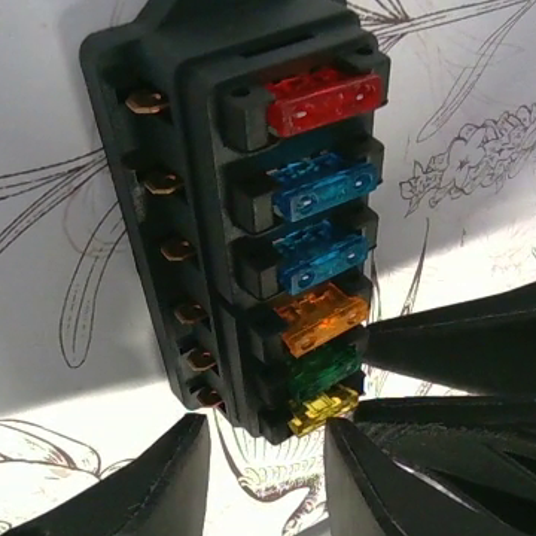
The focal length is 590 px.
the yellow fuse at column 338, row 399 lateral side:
right
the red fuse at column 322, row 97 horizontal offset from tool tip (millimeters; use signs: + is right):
+14
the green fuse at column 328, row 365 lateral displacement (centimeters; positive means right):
+1.9
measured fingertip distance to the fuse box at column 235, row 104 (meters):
0.084
